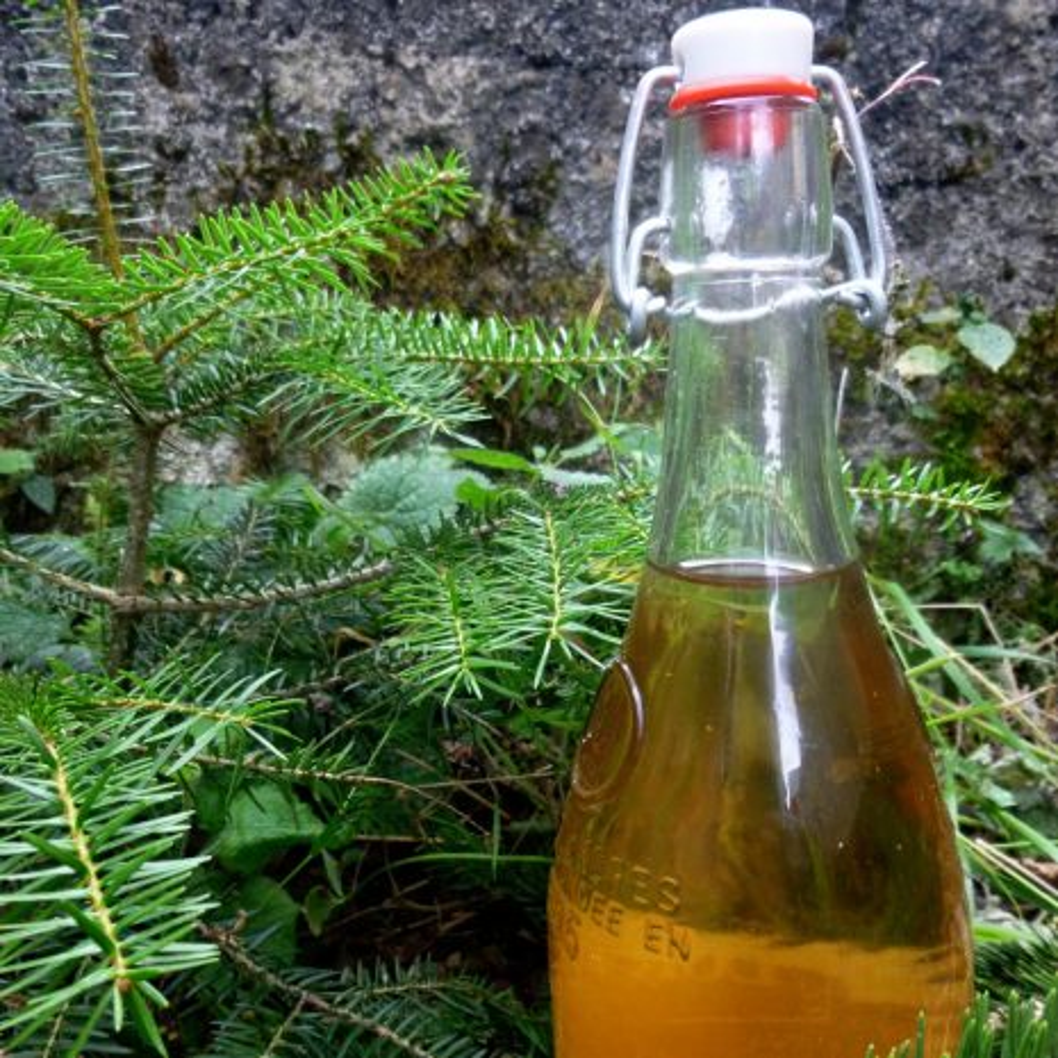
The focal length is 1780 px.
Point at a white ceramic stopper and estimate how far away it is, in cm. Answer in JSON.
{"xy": [745, 46], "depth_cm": 35.2}
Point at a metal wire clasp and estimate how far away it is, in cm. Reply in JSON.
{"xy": [654, 226], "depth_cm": 38.6}
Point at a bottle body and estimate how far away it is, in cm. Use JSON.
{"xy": [749, 679], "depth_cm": 38.0}
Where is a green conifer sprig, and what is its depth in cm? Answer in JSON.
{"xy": [922, 494], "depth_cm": 43.5}
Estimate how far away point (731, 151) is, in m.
0.370
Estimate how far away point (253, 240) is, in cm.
35.6
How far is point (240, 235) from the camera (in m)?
0.352
